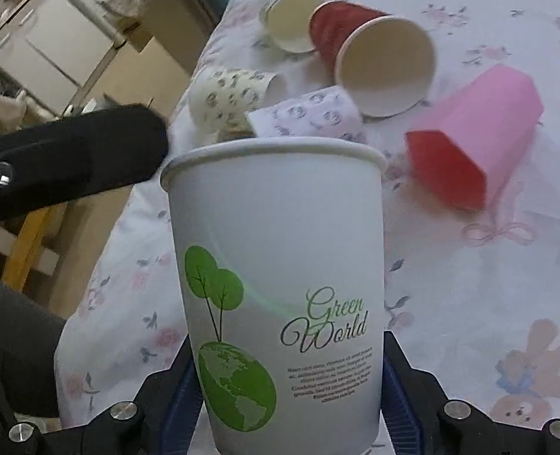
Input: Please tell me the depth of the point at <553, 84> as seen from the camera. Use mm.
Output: That's 230 millimeters.
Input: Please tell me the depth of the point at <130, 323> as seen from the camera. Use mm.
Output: Approximately 276 millimeters.
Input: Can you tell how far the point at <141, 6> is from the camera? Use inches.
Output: Somewhere near 28.8 inches.
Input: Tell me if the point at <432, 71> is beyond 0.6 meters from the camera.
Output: No
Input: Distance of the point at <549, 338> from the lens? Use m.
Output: I'd estimate 0.160 meters.
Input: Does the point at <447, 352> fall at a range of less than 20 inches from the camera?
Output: Yes
